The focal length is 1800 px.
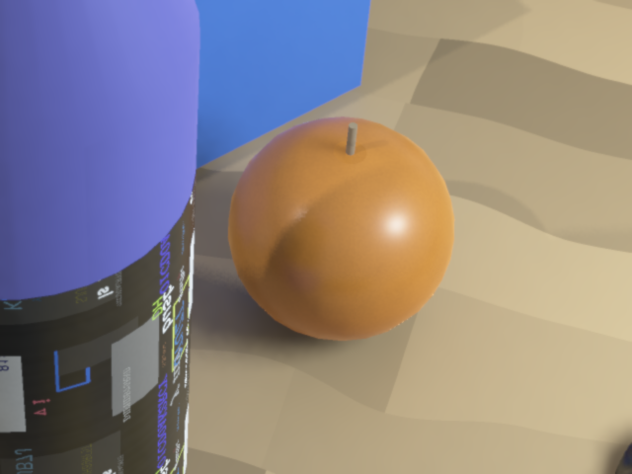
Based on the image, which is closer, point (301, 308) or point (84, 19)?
point (84, 19)

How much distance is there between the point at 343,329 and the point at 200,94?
9.7cm

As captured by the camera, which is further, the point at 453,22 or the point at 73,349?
the point at 453,22

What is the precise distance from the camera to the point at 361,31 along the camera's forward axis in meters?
0.599

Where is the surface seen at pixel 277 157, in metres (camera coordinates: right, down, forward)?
(-0.011, -0.023, 0.510)

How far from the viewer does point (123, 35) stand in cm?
31.7

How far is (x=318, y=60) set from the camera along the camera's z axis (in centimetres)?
59.3

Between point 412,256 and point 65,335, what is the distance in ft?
0.557

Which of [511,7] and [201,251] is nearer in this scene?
[201,251]

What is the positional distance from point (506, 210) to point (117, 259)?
0.846 ft

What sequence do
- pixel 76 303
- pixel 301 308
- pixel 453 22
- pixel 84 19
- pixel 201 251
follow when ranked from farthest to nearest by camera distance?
pixel 453 22
pixel 201 251
pixel 301 308
pixel 76 303
pixel 84 19

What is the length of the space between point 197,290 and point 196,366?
3.0 cm

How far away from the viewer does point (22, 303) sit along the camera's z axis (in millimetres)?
341

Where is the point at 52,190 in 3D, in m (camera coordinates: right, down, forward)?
(-0.047, -0.008, 0.322)

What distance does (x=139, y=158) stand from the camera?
330 millimetres

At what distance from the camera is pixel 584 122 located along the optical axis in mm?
614

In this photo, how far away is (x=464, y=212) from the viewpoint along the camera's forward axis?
1.901 feet

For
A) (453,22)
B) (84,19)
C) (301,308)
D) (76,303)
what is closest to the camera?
(84,19)

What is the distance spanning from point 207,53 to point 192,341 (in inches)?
3.50

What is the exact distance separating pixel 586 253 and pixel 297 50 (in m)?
0.113

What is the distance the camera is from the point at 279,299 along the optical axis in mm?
508

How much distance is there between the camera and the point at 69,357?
0.356m

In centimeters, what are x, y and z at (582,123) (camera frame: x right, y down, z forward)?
(9.1, -3.9, 61.4)
